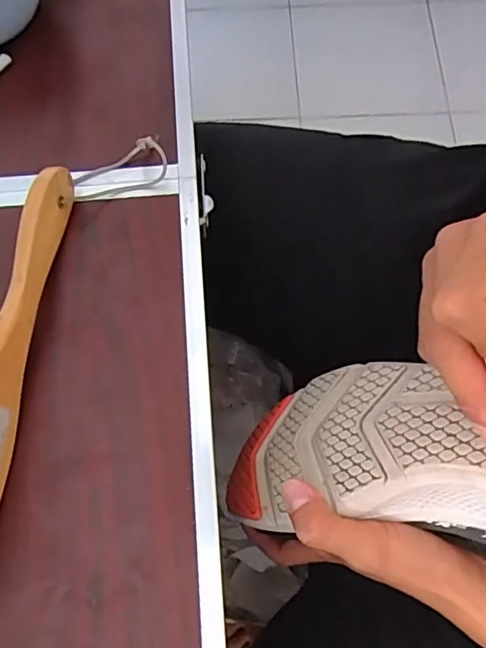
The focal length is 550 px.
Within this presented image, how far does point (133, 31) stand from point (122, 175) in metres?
0.115

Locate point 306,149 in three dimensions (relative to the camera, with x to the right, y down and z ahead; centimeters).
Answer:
(4.5, -13.0, 42.4)

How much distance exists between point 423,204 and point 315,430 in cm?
17.2

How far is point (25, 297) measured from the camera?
0.942 ft

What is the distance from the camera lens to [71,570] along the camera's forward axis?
0.264 metres

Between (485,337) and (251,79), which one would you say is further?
(251,79)

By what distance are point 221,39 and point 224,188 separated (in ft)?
2.939

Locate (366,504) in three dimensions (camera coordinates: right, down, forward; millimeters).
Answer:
(64, 95, 289)

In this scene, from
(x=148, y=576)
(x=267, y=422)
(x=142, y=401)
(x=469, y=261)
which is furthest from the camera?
(x=267, y=422)

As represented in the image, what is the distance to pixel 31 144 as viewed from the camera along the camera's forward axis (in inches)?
13.82

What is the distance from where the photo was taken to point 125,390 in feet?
0.955

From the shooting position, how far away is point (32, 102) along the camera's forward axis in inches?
14.31

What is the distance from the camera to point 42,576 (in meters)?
0.263

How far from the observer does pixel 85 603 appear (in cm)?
25.8

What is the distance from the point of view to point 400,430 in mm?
300

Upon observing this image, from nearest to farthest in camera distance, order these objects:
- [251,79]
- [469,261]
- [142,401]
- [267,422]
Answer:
1. [469,261]
2. [142,401]
3. [267,422]
4. [251,79]

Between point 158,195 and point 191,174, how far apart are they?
0.97 inches

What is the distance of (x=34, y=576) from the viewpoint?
10.35 inches

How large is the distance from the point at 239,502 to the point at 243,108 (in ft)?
3.389

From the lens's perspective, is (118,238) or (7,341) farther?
(118,238)

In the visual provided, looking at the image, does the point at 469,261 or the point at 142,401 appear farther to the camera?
the point at 142,401

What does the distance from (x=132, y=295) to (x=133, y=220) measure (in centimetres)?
5.0

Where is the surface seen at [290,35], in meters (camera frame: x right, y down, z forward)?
(0.093, -0.598, 1.188)
